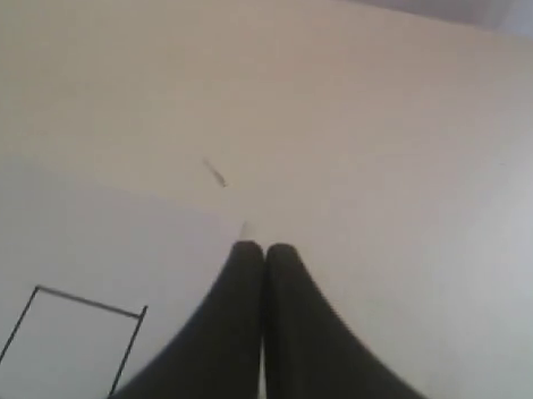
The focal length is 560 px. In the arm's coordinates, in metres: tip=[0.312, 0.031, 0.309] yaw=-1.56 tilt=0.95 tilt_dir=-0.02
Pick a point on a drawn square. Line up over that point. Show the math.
Drawn square: pixel (61, 357)
Going straight down, the gripper lands: below the image
Offset right in the image: about -0.133 m
Offset up in the image: about 0.061 m
Image right, in the arm's axes = (cos(yaw), sin(yaw)) = (cos(-1.56), sin(-1.56)) = (0.011, -1.000)
Image up, in the arm's axes = (-sin(yaw), cos(yaw)) = (1.000, 0.011)
Move = offset right * image right + offset up * image up = -0.133 * (0.011, -1.000) + 0.061 * (1.000, 0.011) = (0.060, 0.134) m
Target = tip + move = (0.312, 0.031) + (0.060, 0.134) = (0.372, 0.165) m
Distance to move = sqrt(0.060^2 + 0.134^2) = 0.147 m
Lined up before the move (within 0.02 m)? 0.147 >= 0.02, so no
